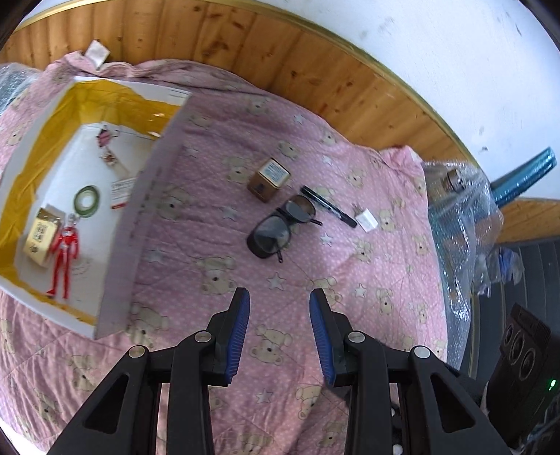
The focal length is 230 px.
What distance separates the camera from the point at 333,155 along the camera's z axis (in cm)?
48.2

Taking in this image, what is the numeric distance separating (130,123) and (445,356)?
3.143 feet

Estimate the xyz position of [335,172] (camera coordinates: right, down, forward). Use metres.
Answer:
(0.122, -0.121, 0.473)

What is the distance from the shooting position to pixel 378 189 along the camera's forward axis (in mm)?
510

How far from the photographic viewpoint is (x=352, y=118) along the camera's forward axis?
0.475 metres

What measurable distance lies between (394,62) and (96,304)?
2.138 ft

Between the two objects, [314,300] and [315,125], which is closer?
[314,300]

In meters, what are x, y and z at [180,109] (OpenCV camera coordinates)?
(-0.119, -0.143, 0.225)

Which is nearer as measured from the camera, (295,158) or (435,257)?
(295,158)

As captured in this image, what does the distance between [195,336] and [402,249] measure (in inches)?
20.47

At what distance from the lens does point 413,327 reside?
1.383 ft

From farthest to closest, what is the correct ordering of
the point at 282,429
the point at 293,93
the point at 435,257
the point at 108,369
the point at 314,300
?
1. the point at 435,257
2. the point at 293,93
3. the point at 282,429
4. the point at 108,369
5. the point at 314,300

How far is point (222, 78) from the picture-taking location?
0.370 meters

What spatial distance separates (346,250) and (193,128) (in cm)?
36.2

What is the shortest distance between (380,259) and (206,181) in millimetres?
373

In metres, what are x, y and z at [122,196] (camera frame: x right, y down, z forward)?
(-0.223, -0.046, 0.259)

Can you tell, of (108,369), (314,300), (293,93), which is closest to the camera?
(314,300)

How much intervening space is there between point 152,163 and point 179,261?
13.8 centimetres

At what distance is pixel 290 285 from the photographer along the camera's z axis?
0.339 meters

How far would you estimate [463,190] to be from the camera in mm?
459

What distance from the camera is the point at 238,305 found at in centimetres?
9.8

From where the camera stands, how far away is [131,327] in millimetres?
222
